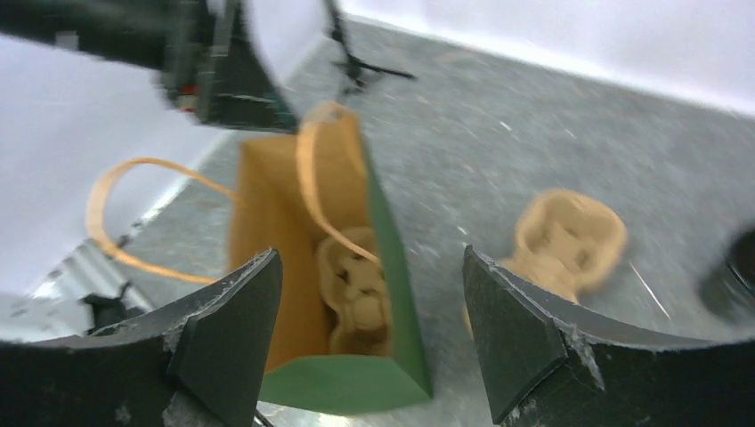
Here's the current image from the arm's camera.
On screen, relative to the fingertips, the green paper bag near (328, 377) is lower.
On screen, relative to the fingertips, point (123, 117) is higher.
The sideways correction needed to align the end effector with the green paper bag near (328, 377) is 0.032 meters to the left.
